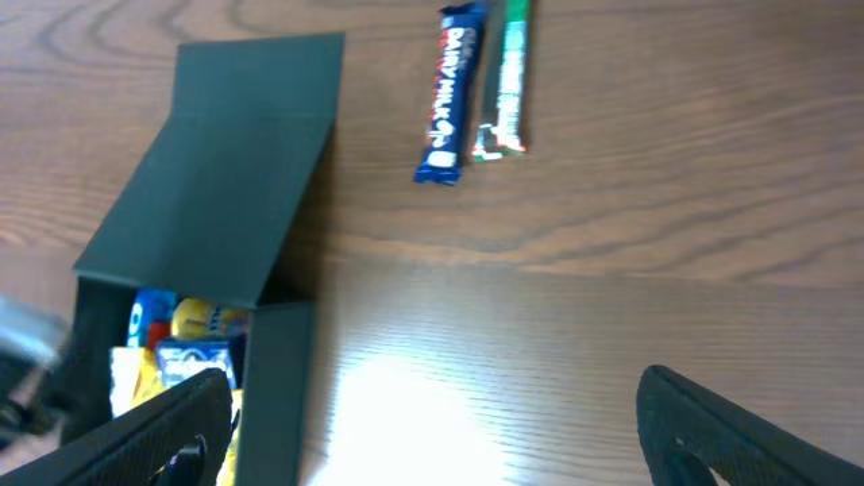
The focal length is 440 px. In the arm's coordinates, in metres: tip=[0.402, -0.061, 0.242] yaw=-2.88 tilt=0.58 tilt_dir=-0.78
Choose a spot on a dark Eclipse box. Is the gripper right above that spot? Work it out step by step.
Dark Eclipse box: at (186, 240)
Spot straight below the gripper: (533, 306)
Offset right in the image ≈ -0.275 m
Offset up in the image ≈ 0.050 m
Image right, in the arm's axes = (cos(yaw), sin(yaw)) = (cos(-2.88), sin(-2.88)) = (-0.966, -0.259)
Image up, in the arm's axes = (-sin(yaw), cos(yaw)) = (0.259, -0.966)
Move = offset right × image right + offset up × image up = -0.275 × (-0.966, -0.259) + 0.050 × (0.259, -0.966) = (0.279, 0.023) m
Goal = tip + move = (0.402, -0.061) + (0.279, 0.023) = (0.681, -0.038) m
Distance to move = √(0.279² + 0.023²) = 0.280 m
Lined up (within 0.02 m)? 0.280 ≥ 0.02, so no
